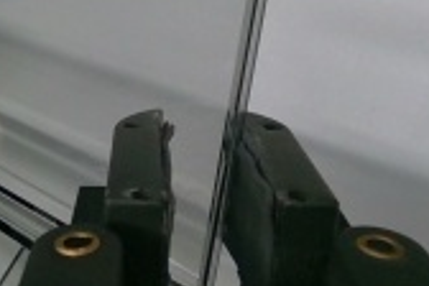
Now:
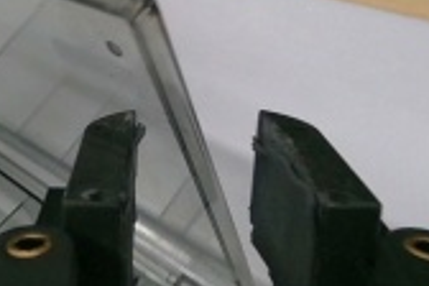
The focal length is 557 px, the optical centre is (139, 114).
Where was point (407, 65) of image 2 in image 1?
out of view
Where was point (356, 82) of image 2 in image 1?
out of view
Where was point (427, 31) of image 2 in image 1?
out of view
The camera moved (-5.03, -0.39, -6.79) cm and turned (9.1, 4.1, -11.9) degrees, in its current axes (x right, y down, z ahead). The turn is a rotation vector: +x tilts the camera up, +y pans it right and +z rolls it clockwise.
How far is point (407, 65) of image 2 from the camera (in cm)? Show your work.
In image 1: out of view, so can't triangulate
Depth by eye: about 27.6 cm
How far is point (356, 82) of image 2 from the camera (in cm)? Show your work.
In image 1: out of view, so can't triangulate
Depth by eye: about 27.6 cm
